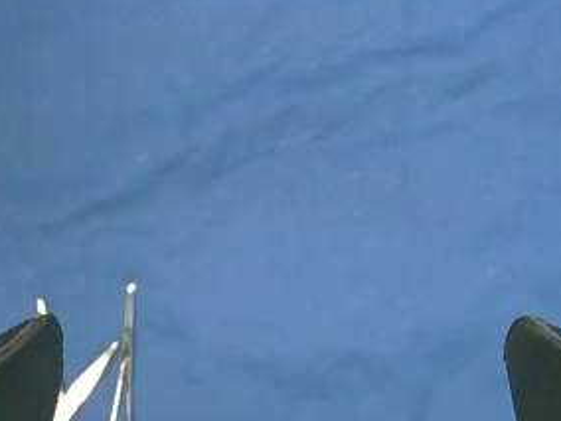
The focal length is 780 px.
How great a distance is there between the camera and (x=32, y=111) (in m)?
0.464

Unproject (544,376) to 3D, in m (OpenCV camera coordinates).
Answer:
(0.044, 0.028, 0.127)

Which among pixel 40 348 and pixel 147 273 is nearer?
pixel 40 348

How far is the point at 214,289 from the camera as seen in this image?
442mm

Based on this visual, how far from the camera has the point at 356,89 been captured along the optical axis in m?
0.436

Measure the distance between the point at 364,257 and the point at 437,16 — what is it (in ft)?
0.456

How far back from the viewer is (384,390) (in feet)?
1.393

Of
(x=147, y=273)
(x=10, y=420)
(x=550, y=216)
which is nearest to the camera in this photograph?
(x=10, y=420)

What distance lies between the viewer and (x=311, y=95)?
440 millimetres

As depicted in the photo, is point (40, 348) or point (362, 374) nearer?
point (40, 348)

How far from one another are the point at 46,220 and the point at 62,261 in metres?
0.026

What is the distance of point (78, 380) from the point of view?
1.476 ft

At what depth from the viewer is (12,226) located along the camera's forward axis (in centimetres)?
46.2

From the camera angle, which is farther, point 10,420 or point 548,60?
point 548,60

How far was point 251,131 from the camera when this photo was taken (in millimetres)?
444

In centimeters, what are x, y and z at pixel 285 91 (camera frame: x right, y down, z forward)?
(0.3, -6.6, 44.2)

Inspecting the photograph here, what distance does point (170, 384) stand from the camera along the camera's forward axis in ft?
1.452

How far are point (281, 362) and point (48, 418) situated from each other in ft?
0.983

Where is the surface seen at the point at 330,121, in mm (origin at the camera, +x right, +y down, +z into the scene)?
(28, -49, 437)

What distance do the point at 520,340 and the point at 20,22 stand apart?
40.6 centimetres

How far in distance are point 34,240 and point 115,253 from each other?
1.99 inches

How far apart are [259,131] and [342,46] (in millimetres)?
66

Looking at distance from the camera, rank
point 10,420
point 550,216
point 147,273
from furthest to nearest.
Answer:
point 147,273
point 550,216
point 10,420
